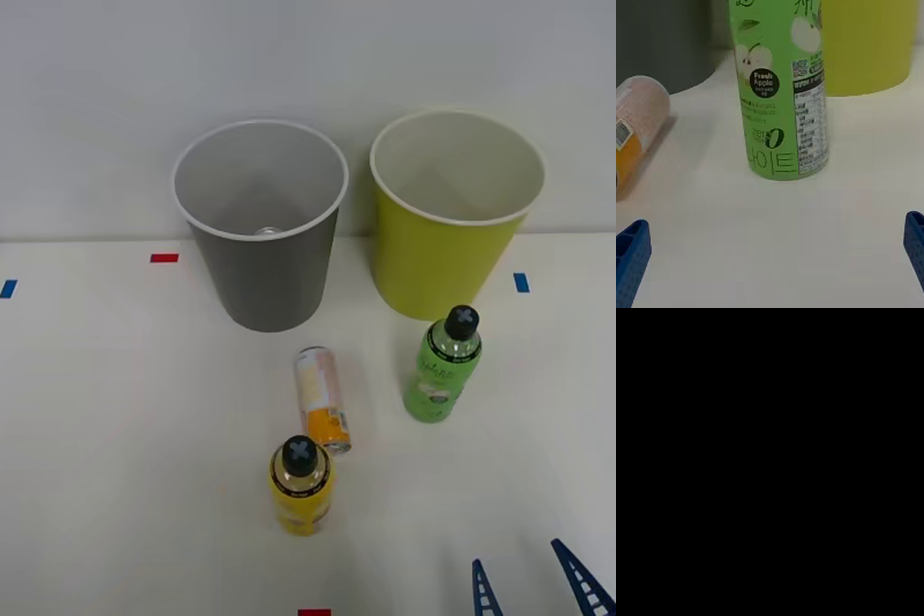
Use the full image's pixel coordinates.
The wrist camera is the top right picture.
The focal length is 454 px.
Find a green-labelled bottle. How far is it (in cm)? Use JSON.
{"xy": [774, 41], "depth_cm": 29.0}
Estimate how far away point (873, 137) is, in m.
0.39
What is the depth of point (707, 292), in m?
0.24
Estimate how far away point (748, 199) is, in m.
0.32
